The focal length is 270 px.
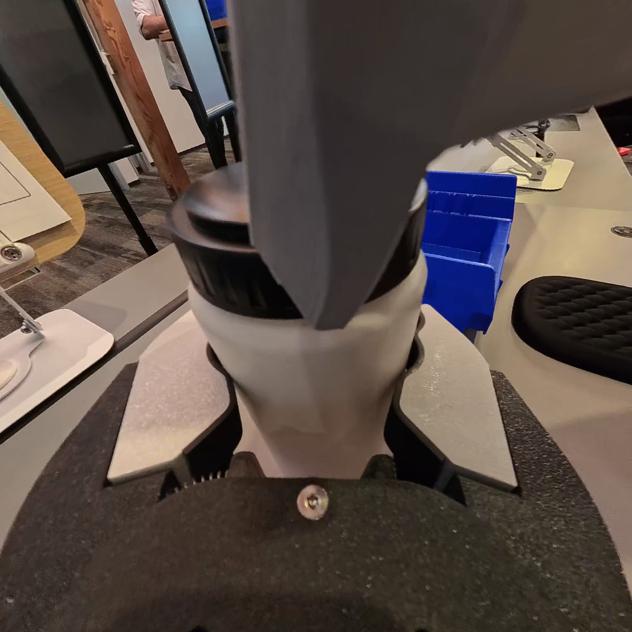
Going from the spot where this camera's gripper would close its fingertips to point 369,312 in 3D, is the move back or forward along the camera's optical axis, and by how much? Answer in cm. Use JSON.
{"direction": "back", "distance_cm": 8.5}

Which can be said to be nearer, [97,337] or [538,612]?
[538,612]

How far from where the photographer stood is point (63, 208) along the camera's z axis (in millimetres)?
255

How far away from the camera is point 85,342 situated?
333 millimetres

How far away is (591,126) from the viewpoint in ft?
2.916

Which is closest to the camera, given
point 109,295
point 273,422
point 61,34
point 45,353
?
point 273,422

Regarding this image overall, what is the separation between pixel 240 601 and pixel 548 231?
559 mm

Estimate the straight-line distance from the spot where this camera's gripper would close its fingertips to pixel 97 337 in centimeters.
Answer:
33.8

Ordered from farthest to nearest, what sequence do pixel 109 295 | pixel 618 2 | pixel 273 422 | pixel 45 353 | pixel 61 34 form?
1. pixel 61 34
2. pixel 109 295
3. pixel 45 353
4. pixel 273 422
5. pixel 618 2

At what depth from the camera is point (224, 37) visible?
1801 millimetres

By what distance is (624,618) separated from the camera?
0.133 feet

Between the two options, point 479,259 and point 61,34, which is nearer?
point 479,259

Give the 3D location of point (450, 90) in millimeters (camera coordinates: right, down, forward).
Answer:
(12, -20, 23)

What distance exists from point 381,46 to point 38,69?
2.949 feet

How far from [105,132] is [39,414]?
73.8cm

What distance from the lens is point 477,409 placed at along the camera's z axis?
0.237 feet

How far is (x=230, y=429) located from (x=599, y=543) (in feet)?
0.259

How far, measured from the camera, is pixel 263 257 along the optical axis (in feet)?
0.149

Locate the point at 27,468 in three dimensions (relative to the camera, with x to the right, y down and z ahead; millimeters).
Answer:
(-249, 132, 229)

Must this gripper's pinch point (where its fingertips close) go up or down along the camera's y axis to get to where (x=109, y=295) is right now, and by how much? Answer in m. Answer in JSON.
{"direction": "up", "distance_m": 0.024}

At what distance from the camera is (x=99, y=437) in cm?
6.3

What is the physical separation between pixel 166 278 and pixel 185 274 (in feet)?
0.099

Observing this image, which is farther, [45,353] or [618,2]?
[45,353]

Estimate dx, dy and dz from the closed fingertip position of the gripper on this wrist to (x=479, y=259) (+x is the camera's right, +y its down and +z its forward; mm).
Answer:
(234, -73, 233)

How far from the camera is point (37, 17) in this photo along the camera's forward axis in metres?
0.522

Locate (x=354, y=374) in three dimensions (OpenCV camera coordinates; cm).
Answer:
(1.0, 1.5, 6.9)

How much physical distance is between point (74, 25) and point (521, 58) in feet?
3.240
